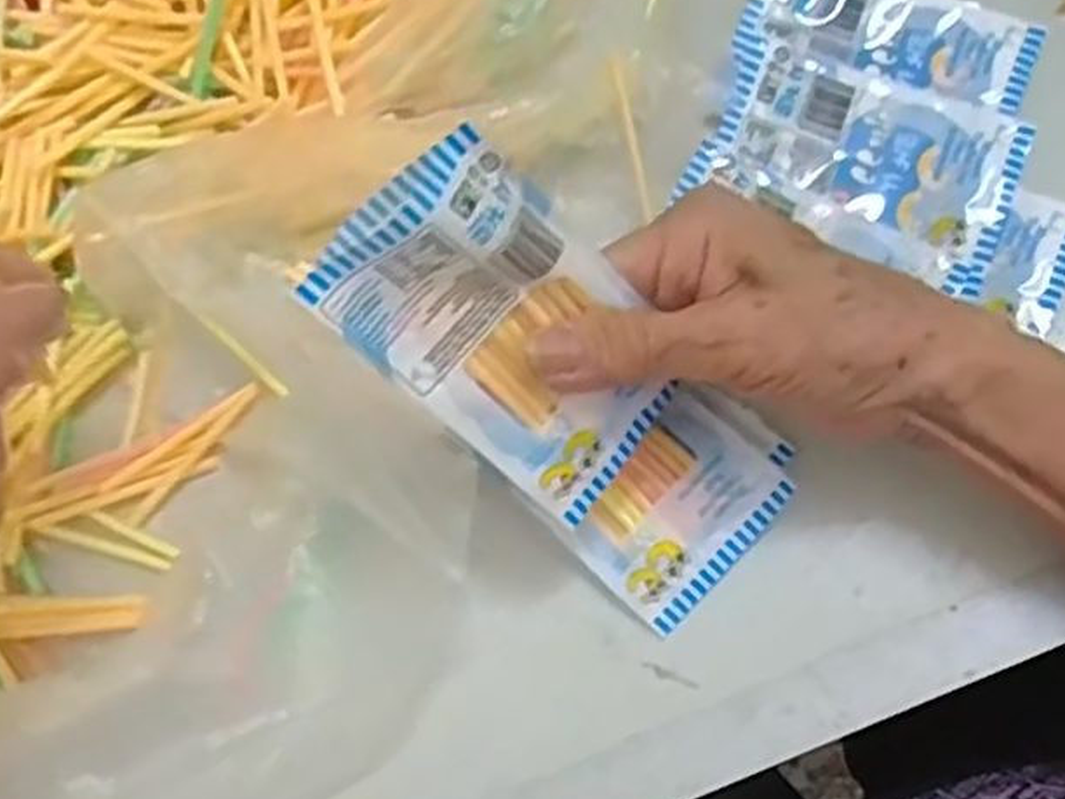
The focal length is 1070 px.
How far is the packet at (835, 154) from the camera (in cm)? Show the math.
Edges: (722, 112), (1006, 216)
Real size ≈ 10.5 cm
Size in the image = √((1006 − 722)² + (216 − 112)²) = 302 px
Distance from the camera = focal length × real size / size in the image = 1070 × 10.5 / 302 = 37.2 cm
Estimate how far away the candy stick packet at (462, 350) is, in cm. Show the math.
Edges: (364, 201), (641, 442)
Real size ≈ 10.0 cm
Size in the image = √((641 − 364)² + (442 − 201)²) = 367 px
Distance from the camera = focal length × real size / size in the image = 1070 × 10.0 / 367 = 29.2 cm
